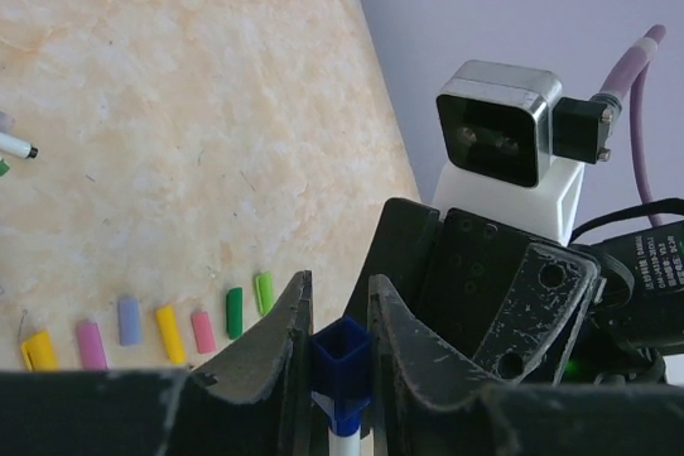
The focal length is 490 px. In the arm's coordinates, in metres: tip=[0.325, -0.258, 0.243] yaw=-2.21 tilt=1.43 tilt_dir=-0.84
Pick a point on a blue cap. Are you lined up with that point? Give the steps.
Blue cap: at (341, 345)
Going straight down, the gripper lands at: (29, 365)
Error right in the picture ~ -0.009 m (measured parallel to the ground, though from here the point appears right of the landing spot)
Error up in the picture ~ -0.019 m (measured parallel to the ground, though from here the point appears above the landing spot)
Picture right, in the arm's axes = (cos(yaw), sin(yaw)) = (cos(-2.21), sin(-2.21)) = (-0.597, -0.803)
Picture up, in the arm's axes = (-sin(yaw), cos(yaw)) = (0.803, -0.597)
Move = error right * picture right + error up * picture up = -0.009 * (-0.597, -0.803) + (-0.019) * (0.803, -0.597) = (-0.010, 0.019) m
New position = tip + move = (0.325, -0.258) + (-0.010, 0.019) = (0.315, -0.239) m
Distance to move = sqrt((-0.010)**2 + 0.019**2) = 0.021 m
Lined up (within 0.02 m)? 0.021 >= 0.02, so no
